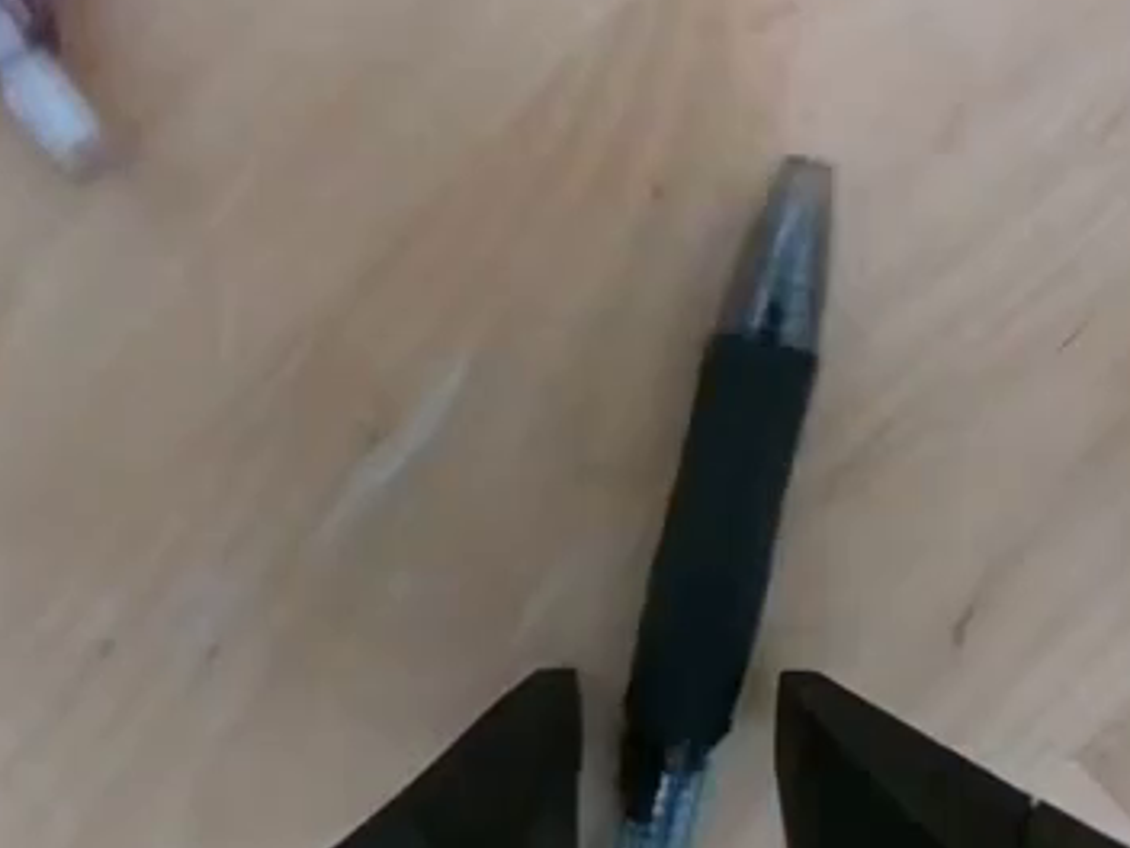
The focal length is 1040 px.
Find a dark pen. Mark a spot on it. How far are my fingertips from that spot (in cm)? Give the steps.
Where the fingertips would meet: at (666, 708), depth ≈ 10.9 cm
Dark pen: at (707, 528), depth ≈ 8.9 cm
Forward = object depth - fingertip depth = 8.9 - 10.9 = -2.0 cm
Right of the fingertips ≈ 0.2 cm
Down from the fingertips ≈ -1.9 cm
Straight-line distance = sqrt(forward^2 + right^2 + down^2) = sqrt((-2.0)^2 + 0.2^2 + (-1.9)^2) = 2.8 cm
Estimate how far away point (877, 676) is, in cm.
9.8
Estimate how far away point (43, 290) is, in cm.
7.9
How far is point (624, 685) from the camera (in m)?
0.095
